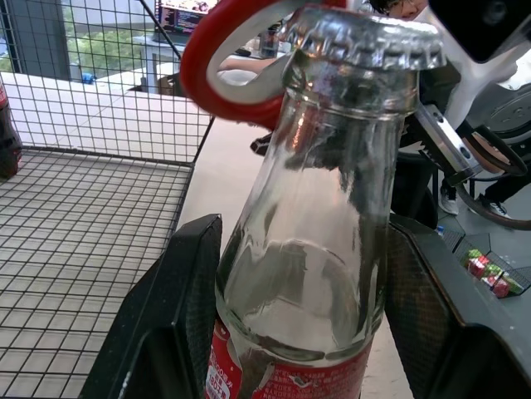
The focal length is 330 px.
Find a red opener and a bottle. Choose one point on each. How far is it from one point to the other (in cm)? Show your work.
Red opener: pixel (235, 21), depth ≈ 6.7 cm
Bottle: pixel (283, 349), depth ≈ 7.7 cm
Offset in the image plane ≈ 7.3 cm
Depth offset = 7.7 − 6.7 = 1.0 cm
Total distance = √(offset in the image plane² + depth offset²) = √(7.3² + 1.0²) = 7.4 cm
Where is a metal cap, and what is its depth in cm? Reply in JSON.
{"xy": [363, 41], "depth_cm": 6.4}
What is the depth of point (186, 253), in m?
0.073
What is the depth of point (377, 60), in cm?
6.5
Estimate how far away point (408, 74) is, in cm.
6.8
